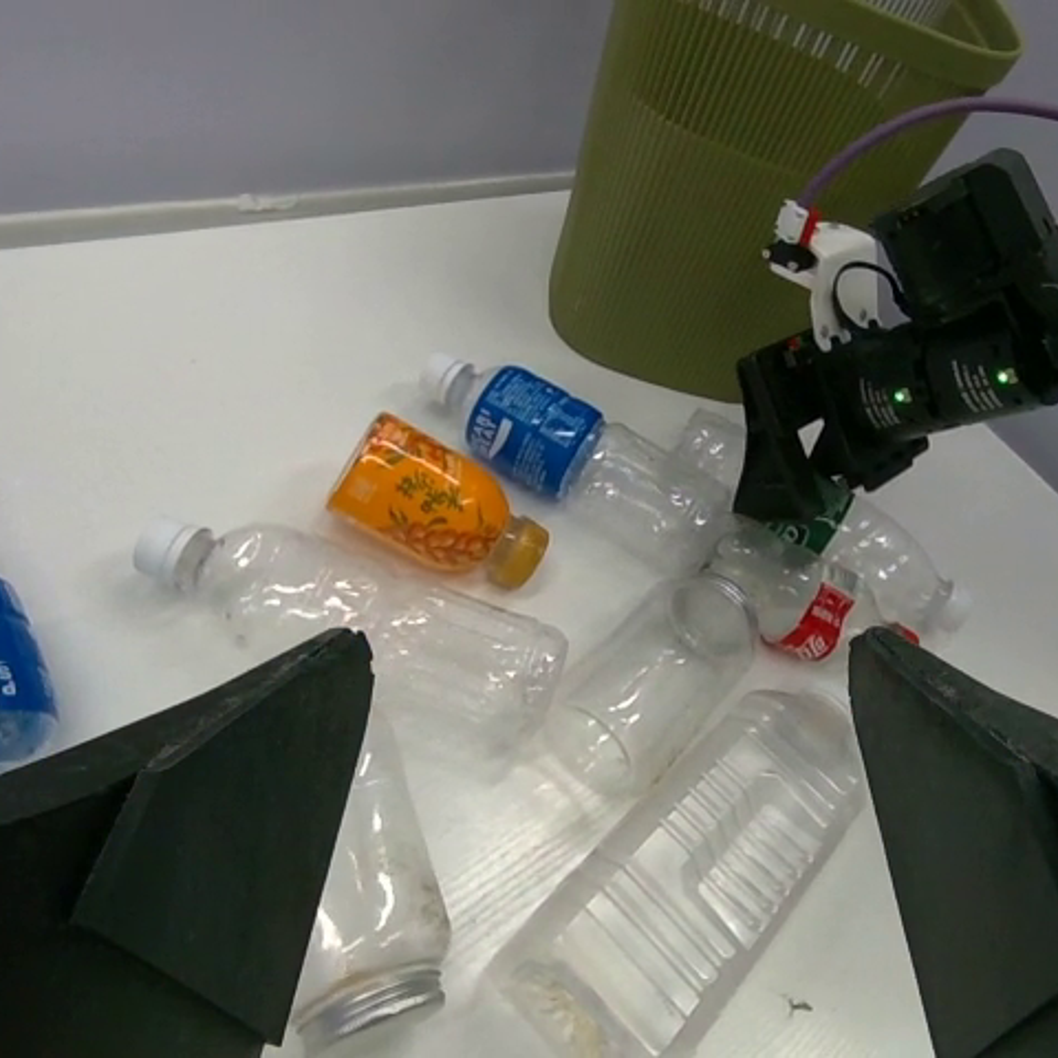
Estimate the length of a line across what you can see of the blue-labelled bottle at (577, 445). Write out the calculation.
Physical span ≈ 6.1 cm
Edges: (546, 496), (598, 412)
Span in pixels = √((598 - 546)² + (496 - 412)²) = 99 px
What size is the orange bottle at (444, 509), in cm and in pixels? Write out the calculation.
Physical span ≈ 11.6 cm
Edges: (351, 457), (539, 563)
Span in pixels = √((539 - 351)² + (563 - 457)²) = 216 px
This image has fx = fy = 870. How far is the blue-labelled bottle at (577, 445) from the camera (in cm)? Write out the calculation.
Distance from the camera = focal length · physical span / span in pixels = 870 · 6.1 / 99 = 53.6 cm
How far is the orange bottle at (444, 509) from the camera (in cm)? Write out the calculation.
Distance from the camera = focal length · physical span / span in pixels = 870 · 11.6 / 216 = 46.7 cm
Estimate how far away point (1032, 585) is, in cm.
68.7
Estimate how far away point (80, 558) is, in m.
0.43
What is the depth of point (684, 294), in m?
0.61
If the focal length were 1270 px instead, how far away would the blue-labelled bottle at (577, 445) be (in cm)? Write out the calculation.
Distance from the camera = focal length · physical span / span in pixels = 1270 · 6.1 / 99 = 78.3 cm
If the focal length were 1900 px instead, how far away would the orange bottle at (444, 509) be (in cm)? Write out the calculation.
Distance from the camera = focal length · physical span / span in pixels = 1900 · 11.6 / 216 = 102.0 cm
